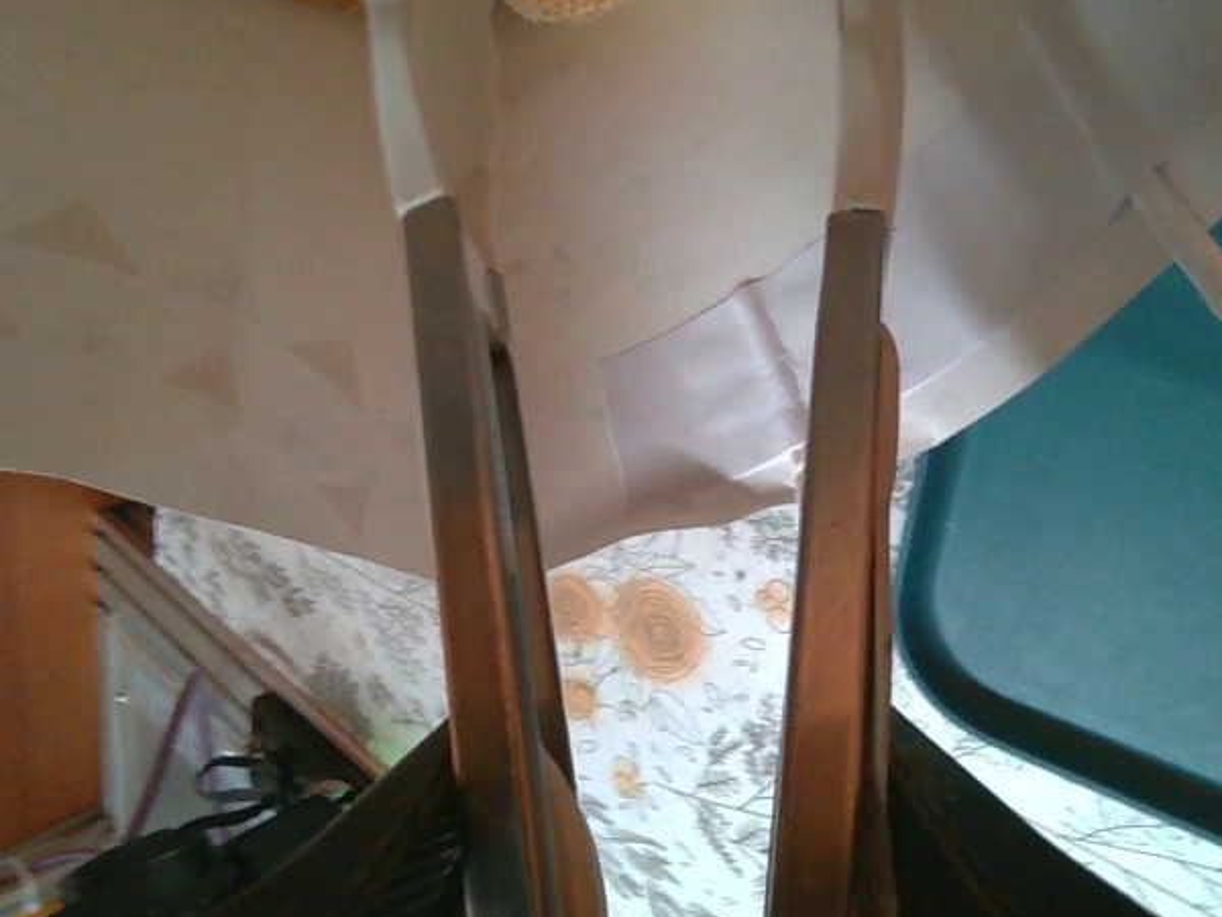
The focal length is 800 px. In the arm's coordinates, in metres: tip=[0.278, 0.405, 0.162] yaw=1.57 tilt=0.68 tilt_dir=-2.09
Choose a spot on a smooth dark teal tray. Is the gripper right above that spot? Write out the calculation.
Smooth dark teal tray: pixel (1141, 573)
Where the gripper would land: (671, 743)
Error right in the picture: about 0.039 m
Error up in the picture: about -0.008 m (measured in the arm's xy plane; from this camera angle, the point appears above the landing spot)
Picture right, in the arm's axes = (cos(yaw), sin(yaw)) = (cos(1.57), sin(1.57)) = (0.001, 1.000)
Picture up, in the arm's axes = (-sin(yaw), cos(yaw)) = (-1.000, 0.001)
Move = error right * picture right + error up * picture up = 0.039 * (0.001, 1.000) + (-0.008) * (-1.000, 0.001) = (0.008, 0.039) m
Target = tip + move = (0.278, 0.405) + (0.008, 0.039) = (0.286, 0.444) m
Distance to move = sqrt(0.008^2 + 0.039^2) = 0.040 m
Lined up (within 0.02 m)? 0.040 >= 0.02, so no
